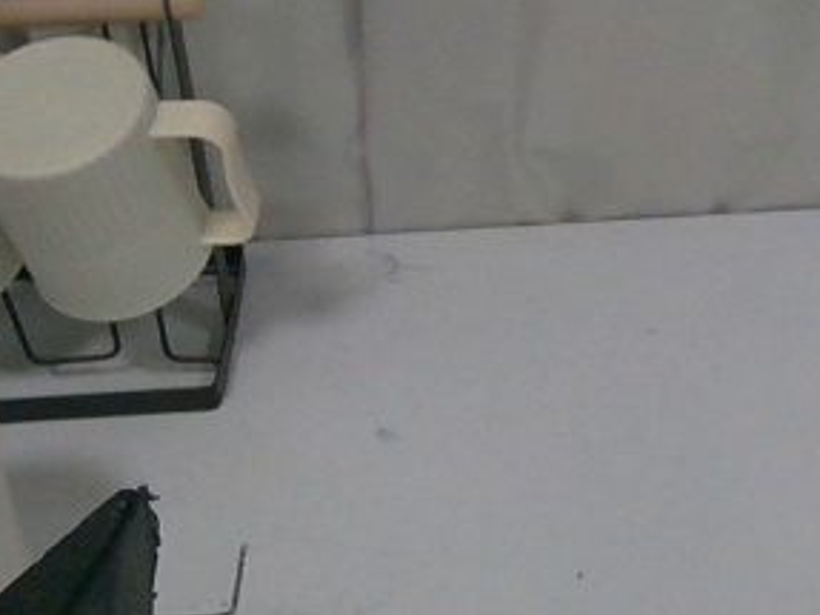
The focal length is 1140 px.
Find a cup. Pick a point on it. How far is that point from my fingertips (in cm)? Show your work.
Where the fingertips would meet: at (570, 495), depth ≈ 10.0 cm
Cup: at (70, 141), depth ≈ 42.6 cm
Forward = object depth − fingertip depth = 42.6 − 10.0 = 32.6 cm
Right of the fingertips ≈ -16.2 cm
Down from the fingertips ≈ -5.9 cm
Total distance = √(forward² + right² + down²) = √(32.6² + (-16.2)² + (-5.9)²) = 36.9 cm
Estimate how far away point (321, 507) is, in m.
0.47
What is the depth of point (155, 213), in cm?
46.0
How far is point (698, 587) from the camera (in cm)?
42.9
